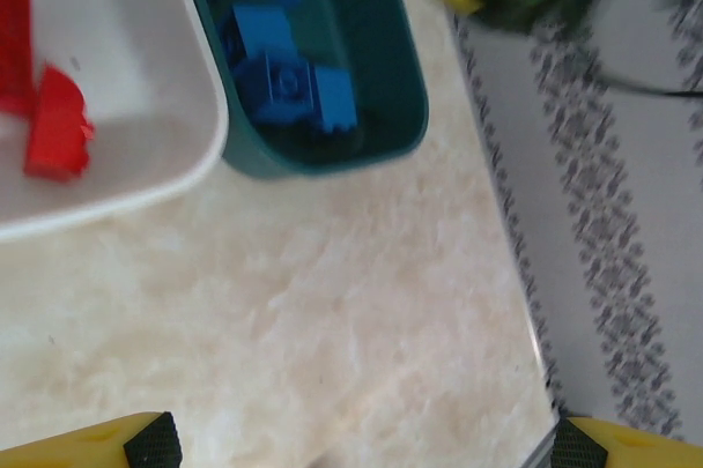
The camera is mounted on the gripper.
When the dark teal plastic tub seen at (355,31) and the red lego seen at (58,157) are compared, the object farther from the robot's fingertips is the dark teal plastic tub.
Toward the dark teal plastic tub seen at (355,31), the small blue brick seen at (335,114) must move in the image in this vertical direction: up.
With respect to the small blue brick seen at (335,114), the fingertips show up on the right side of the frame.
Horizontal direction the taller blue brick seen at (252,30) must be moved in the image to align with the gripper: right.
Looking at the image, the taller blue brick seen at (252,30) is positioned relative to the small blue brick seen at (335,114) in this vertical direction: up.
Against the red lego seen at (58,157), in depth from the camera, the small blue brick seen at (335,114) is farther.
